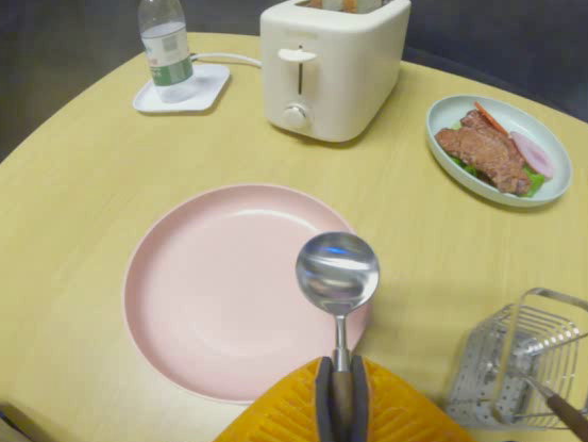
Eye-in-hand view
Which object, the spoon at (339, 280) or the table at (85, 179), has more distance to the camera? table
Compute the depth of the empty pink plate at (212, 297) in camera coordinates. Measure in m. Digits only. 0.294
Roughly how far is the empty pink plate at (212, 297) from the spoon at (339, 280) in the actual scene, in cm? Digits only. 17.2
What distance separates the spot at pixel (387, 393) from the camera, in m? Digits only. 0.105
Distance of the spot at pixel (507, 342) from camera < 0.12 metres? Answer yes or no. No.
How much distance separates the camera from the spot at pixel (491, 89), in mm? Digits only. 503
